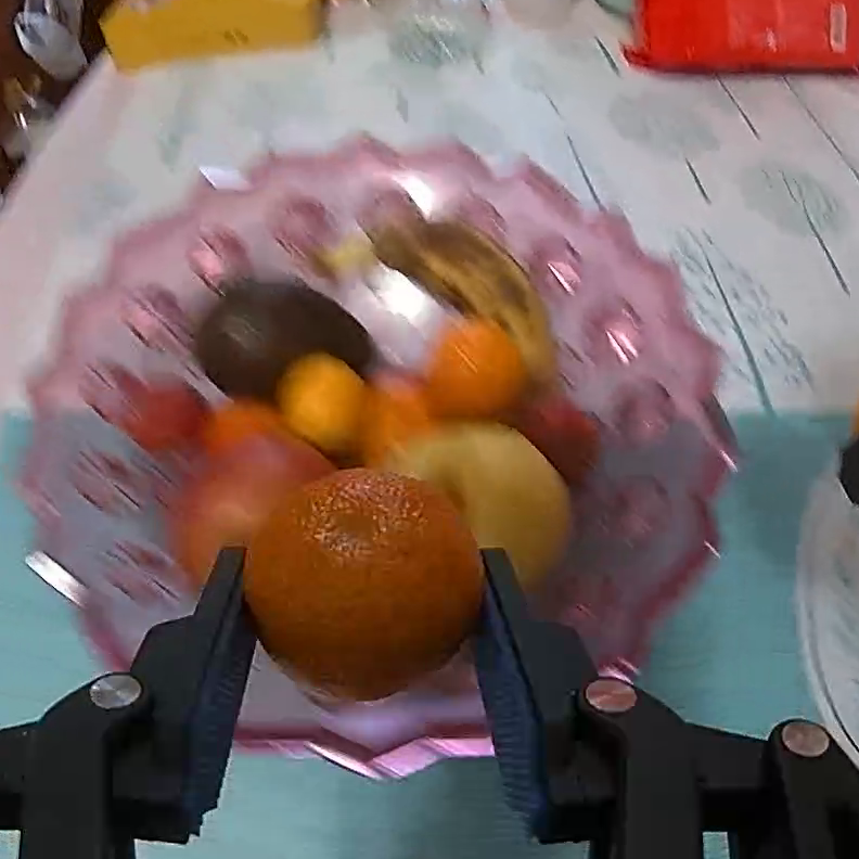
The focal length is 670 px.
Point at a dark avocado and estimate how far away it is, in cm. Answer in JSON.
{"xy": [261, 328], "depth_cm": 27.0}
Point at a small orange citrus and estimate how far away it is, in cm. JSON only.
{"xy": [364, 573], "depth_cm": 9.9}
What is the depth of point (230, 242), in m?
0.32
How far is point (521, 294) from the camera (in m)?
0.28
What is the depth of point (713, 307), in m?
0.33
